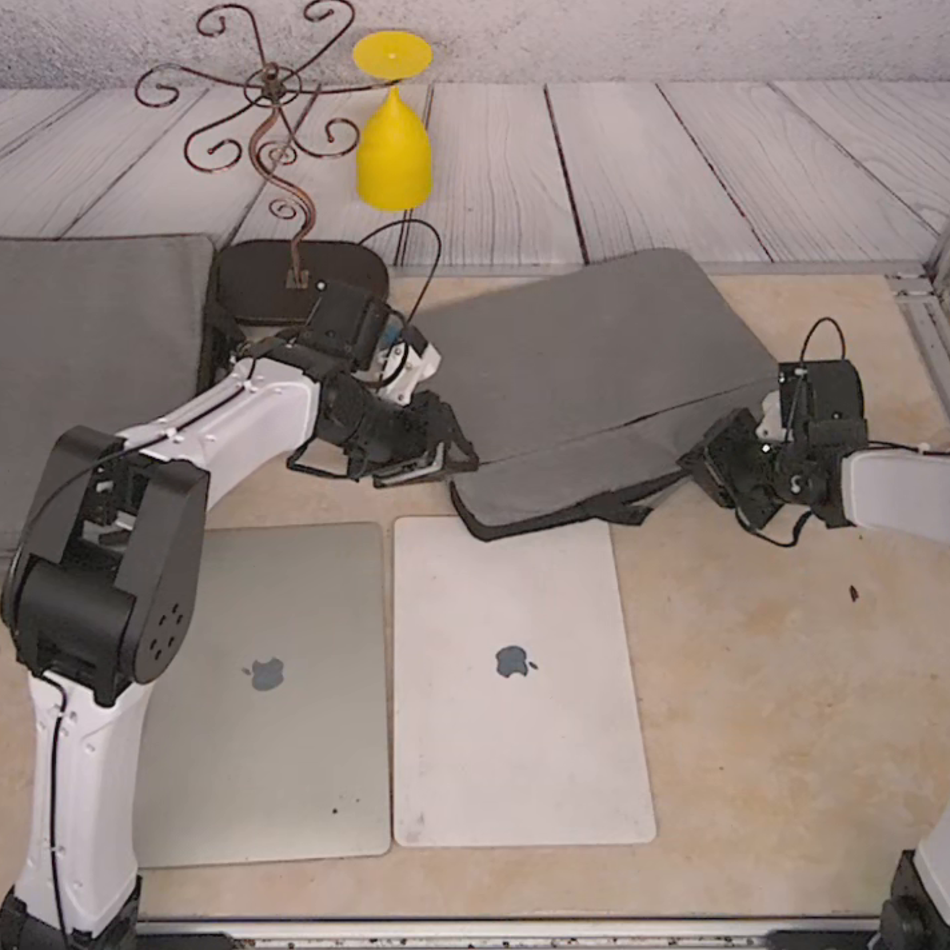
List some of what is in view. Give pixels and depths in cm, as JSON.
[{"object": "silver apple laptop", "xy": [315, 693], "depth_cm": 88.6}, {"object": "white laptop yellow logo", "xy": [518, 717], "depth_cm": 87.0}, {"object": "copper wire stand dark base", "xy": [292, 282], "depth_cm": 118.8}]
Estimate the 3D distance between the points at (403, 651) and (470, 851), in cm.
17.2
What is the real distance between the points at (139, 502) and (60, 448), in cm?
5.5
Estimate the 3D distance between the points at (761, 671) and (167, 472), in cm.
60.5
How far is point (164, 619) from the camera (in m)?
0.560
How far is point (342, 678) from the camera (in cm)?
89.2
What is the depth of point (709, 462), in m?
0.927
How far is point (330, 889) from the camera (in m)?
0.797
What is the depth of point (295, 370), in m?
0.738
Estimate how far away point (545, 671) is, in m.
0.895
